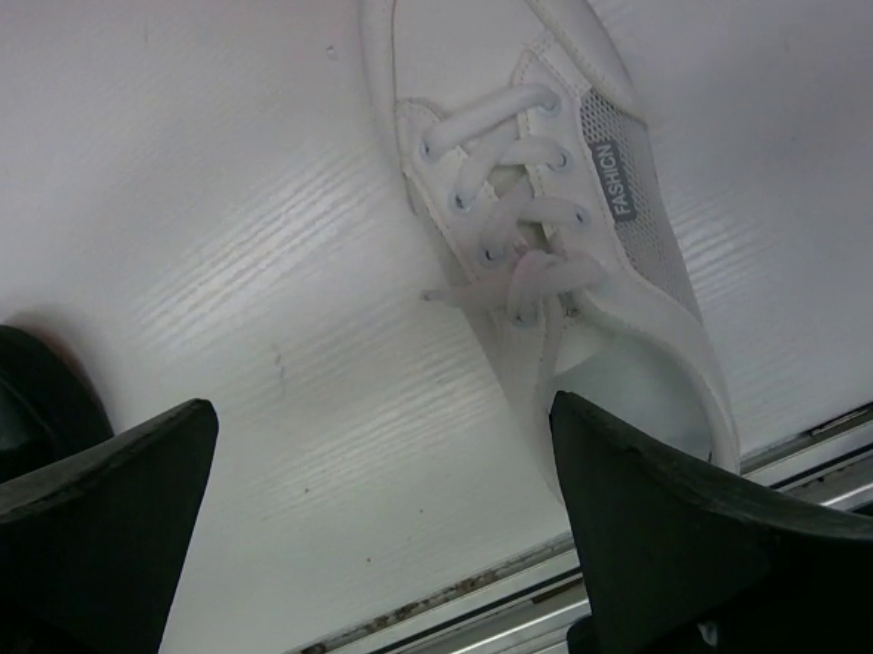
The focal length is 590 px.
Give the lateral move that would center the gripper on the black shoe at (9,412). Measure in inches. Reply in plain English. The off-center distance of the black shoe at (9,412) from the gripper centerline is 6.7 in to the left.
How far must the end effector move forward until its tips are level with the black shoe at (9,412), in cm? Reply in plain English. Projected onto the approach axis, the distance from the fingertips to the black shoe at (9,412) comes to 6.1 cm.
